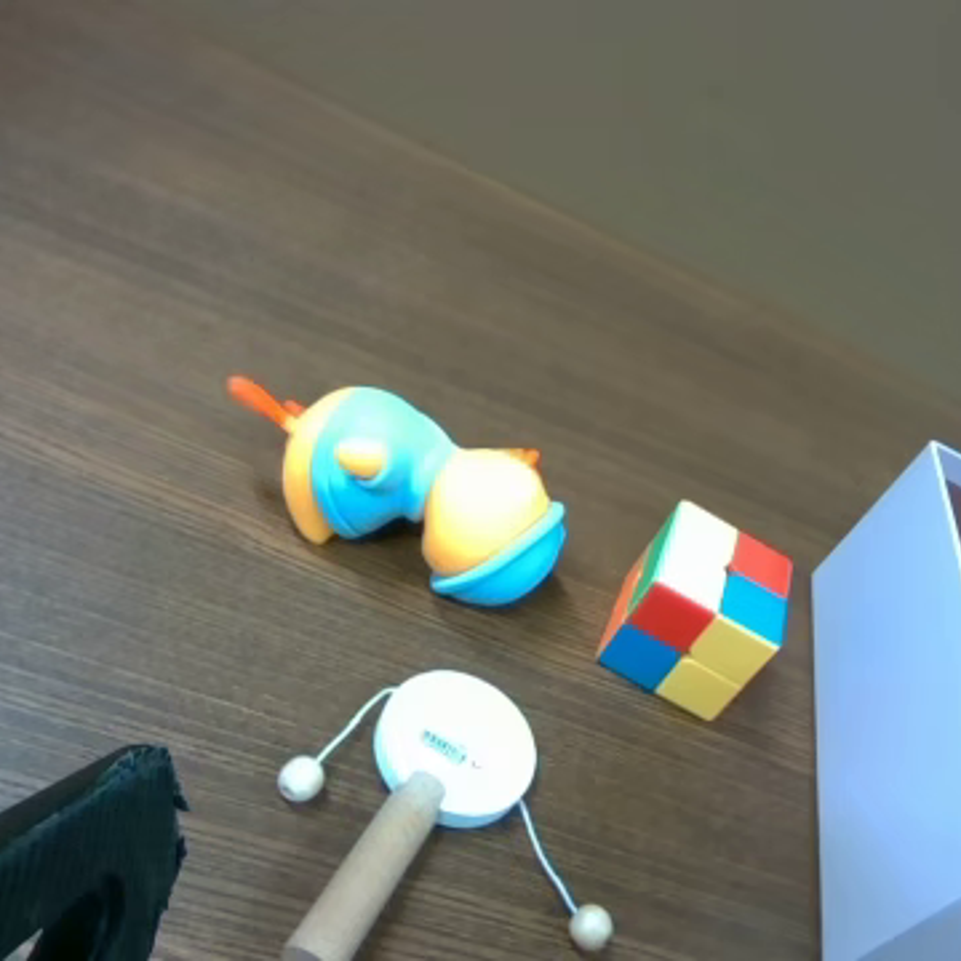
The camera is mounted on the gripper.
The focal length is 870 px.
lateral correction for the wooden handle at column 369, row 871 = Left
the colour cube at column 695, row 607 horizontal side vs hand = Right
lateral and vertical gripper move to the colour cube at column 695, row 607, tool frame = Right: 3.4 cm / down: 9.4 cm
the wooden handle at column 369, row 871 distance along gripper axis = 8.2 cm
